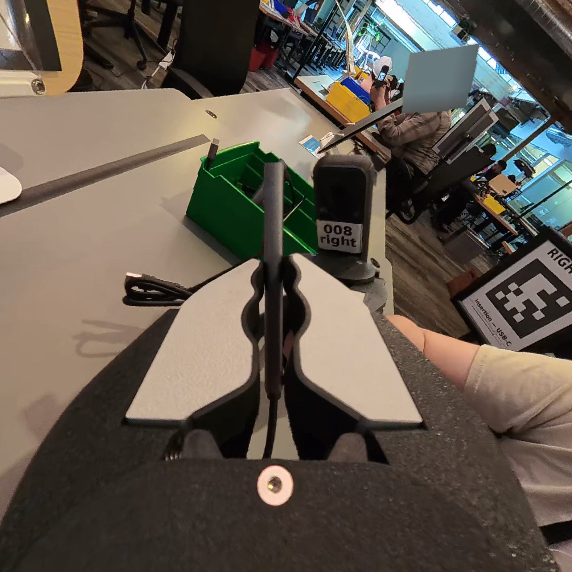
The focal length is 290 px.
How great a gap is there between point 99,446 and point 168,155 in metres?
0.594

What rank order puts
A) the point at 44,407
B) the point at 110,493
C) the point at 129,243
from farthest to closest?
the point at 129,243 → the point at 44,407 → the point at 110,493

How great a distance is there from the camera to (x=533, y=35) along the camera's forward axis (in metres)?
4.400

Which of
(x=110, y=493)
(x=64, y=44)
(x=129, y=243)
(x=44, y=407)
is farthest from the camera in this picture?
(x=129, y=243)

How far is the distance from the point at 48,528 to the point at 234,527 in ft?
0.100

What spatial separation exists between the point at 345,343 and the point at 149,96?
77.9 centimetres

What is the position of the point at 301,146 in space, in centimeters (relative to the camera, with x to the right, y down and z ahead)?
(6.0, -55.3, 114.9)

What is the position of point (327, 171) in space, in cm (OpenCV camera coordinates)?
(3.1, -8.6, 21.8)

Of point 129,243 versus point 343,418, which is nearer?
point 343,418

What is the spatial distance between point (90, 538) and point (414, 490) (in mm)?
51

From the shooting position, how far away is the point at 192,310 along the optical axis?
0.093 m

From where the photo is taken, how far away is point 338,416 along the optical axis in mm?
66

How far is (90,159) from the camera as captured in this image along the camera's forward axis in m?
0.425

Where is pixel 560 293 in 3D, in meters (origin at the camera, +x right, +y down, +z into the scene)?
(0.653, 0.017, 0.713)

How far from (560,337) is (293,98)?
5.233 ft

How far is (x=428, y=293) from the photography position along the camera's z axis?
2.887 meters

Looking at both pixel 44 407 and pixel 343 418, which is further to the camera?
pixel 44 407

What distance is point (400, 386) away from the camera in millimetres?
72

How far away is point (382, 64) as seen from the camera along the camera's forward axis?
3266 mm

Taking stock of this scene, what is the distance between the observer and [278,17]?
357.6 cm

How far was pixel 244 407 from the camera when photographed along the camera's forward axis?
7.1 cm

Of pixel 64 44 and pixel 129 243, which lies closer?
pixel 64 44

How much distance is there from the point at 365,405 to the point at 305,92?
2058 mm
